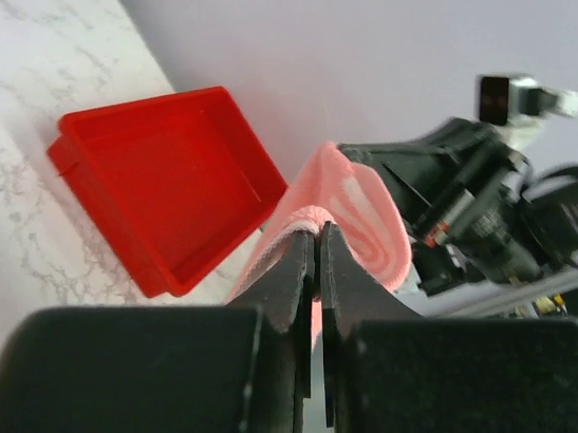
From this photo, how wide is the red tray @ 173,176? [inches] Roughly is fine. Digits only.
Answer:
11
So how far away from us is the red tray @ 173,176 in this picture? [inches] Roughly is fine. Digits only.
Answer:
30
